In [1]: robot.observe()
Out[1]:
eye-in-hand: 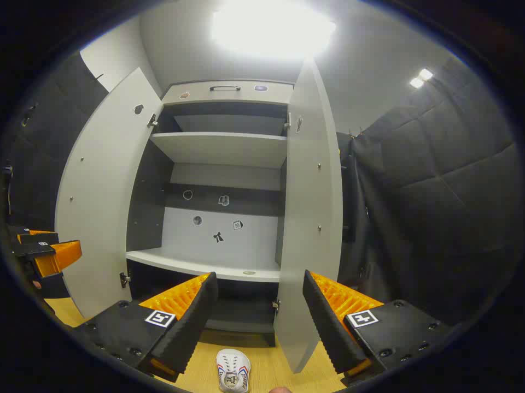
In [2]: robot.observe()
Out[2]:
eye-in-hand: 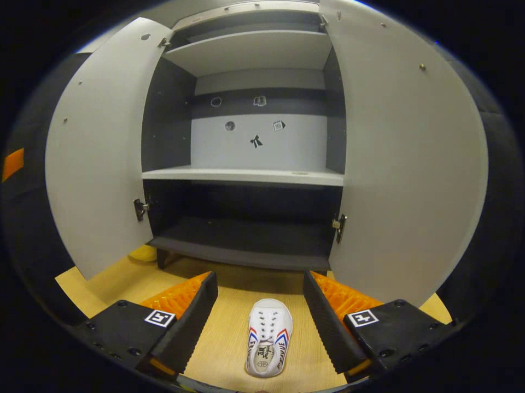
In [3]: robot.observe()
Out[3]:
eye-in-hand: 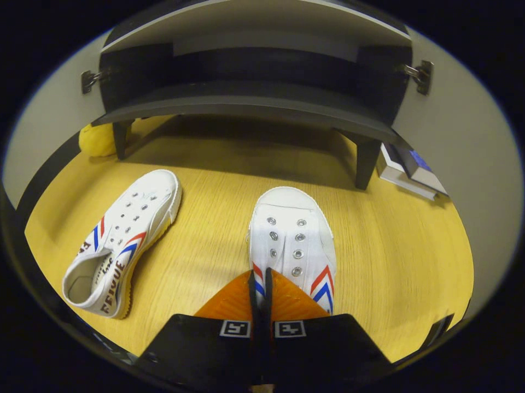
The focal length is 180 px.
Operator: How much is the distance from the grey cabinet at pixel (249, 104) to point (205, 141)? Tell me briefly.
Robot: Roughly 0.178 m.
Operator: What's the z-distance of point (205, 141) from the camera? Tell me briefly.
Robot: I'd say 0.305 m.
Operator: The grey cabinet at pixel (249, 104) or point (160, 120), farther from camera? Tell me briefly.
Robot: Point (160, 120) sits farther back.
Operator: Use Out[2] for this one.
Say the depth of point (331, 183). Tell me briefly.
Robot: Its depth is about 0.297 m.
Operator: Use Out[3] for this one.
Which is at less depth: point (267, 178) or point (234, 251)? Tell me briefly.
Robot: Point (234, 251) is closer.
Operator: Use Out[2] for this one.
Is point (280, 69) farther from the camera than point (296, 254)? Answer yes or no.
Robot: yes
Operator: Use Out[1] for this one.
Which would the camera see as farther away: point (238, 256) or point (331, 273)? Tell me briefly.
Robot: Point (238, 256) is deeper.
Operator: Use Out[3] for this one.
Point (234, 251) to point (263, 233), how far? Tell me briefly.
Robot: Somewhere around 0.047 m.
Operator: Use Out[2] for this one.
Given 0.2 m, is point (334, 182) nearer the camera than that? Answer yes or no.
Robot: no
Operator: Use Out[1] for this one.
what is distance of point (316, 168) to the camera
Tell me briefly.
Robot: 0.249 m, roughly.
